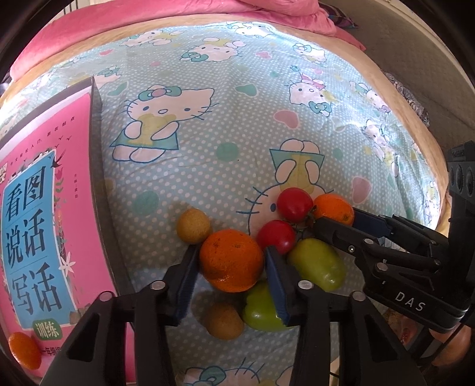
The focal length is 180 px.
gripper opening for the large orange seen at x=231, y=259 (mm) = 40
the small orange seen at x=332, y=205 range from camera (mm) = 134
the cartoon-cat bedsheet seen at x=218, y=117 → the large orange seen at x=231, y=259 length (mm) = 138
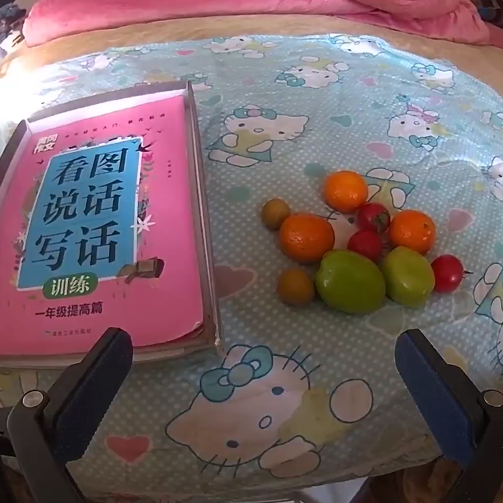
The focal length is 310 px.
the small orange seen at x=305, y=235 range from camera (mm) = 224
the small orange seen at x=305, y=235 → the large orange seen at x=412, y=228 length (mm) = 92
